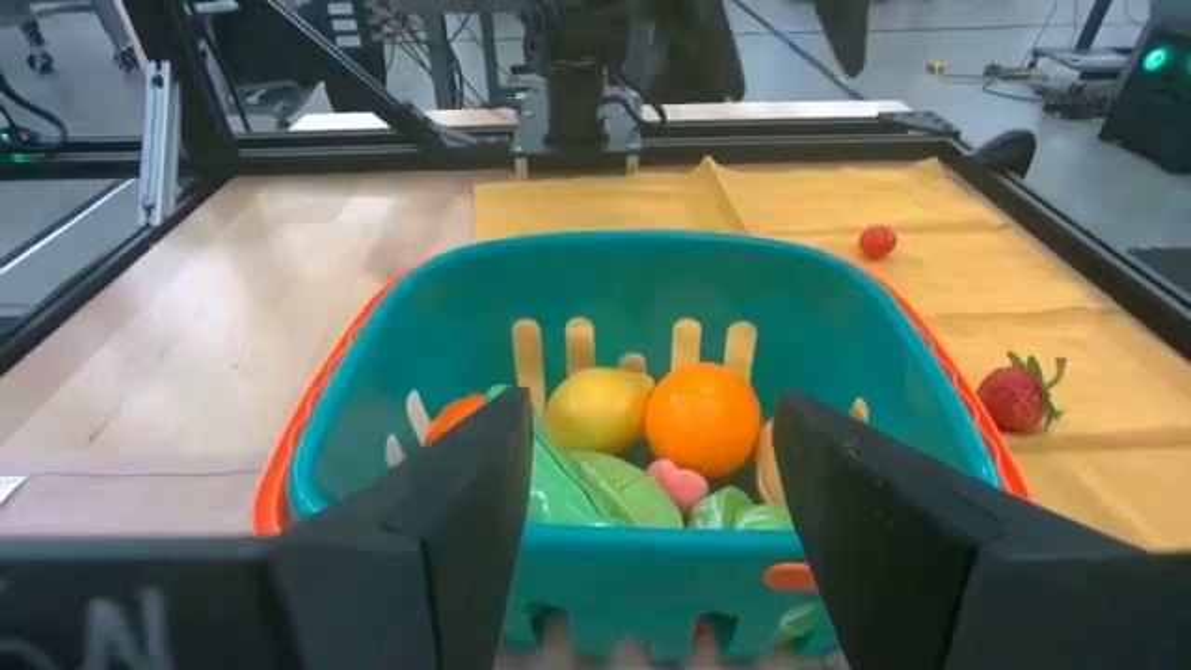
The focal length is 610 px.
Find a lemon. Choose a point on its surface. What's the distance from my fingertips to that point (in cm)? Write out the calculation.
Where the fingertips would meet: at (652, 433), depth ≈ 10.9 cm
Lemon: at (592, 408), depth ≈ 27.6 cm
Forward = object depth - fingertip depth = 27.6 - 10.9 = 16.7 cm
Right of the fingertips ≈ -1.1 cm
Down from the fingertips ≈ 1.7 cm
Total distance = √(forward² + right² + down²) = √(16.7² + (-1.1)² + 1.7²) = 16.8 cm
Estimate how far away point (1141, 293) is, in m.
0.39
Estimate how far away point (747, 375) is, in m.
0.29
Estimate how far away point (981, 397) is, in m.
0.32
